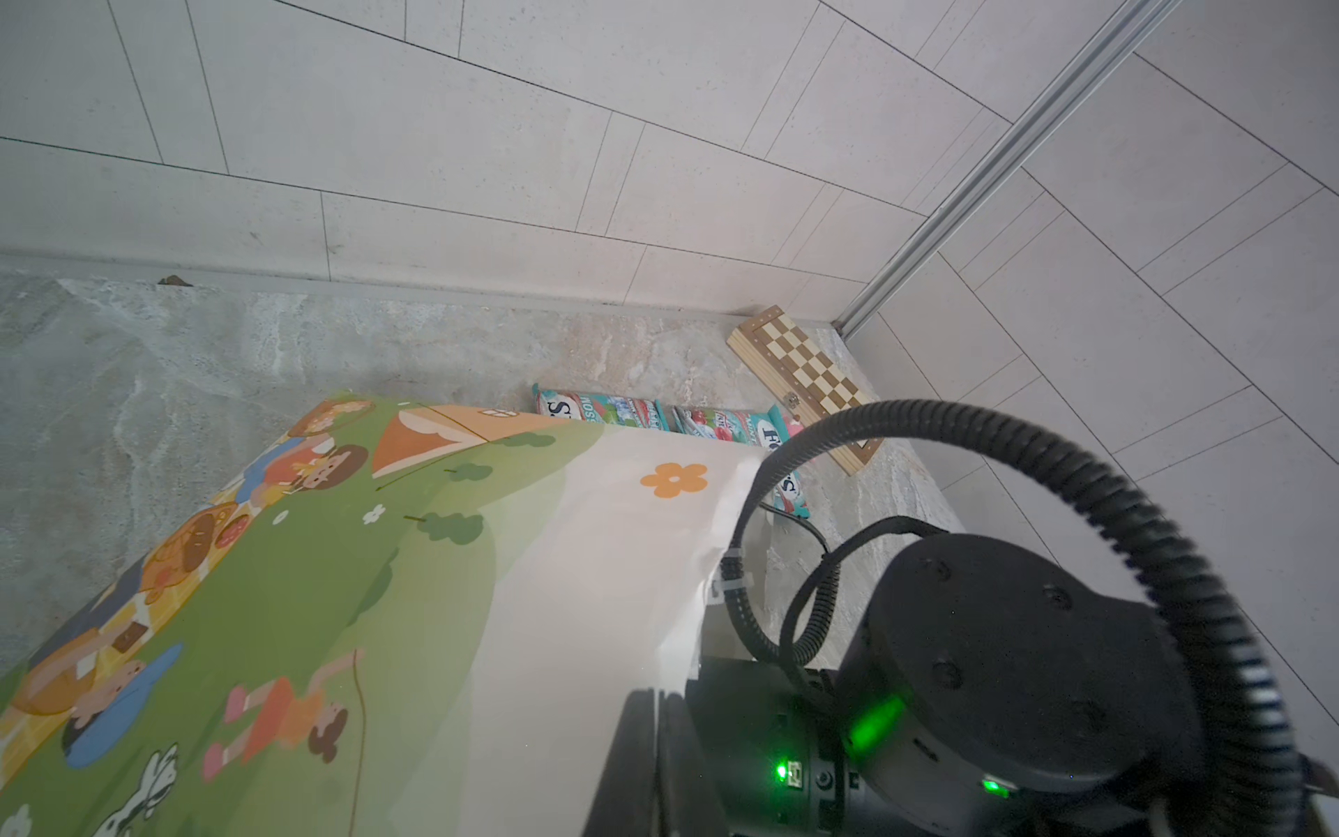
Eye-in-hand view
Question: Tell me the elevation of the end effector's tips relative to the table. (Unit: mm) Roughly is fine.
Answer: 268 mm

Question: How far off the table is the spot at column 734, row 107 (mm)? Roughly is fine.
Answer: 227 mm

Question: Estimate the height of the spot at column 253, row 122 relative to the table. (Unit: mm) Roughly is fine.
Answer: 113 mm

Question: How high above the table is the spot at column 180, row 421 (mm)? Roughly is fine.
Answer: 0 mm

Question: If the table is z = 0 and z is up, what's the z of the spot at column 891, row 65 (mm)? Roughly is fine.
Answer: 310 mm

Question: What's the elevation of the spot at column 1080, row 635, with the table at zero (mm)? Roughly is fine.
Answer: 298 mm

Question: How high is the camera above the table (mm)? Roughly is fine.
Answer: 365 mm

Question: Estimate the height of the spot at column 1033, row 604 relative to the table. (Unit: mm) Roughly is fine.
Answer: 294 mm

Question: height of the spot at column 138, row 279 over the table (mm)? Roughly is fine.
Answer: 0 mm

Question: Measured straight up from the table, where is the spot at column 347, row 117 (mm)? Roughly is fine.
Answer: 132 mm

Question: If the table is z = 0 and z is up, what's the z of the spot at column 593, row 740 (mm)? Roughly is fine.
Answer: 247 mm

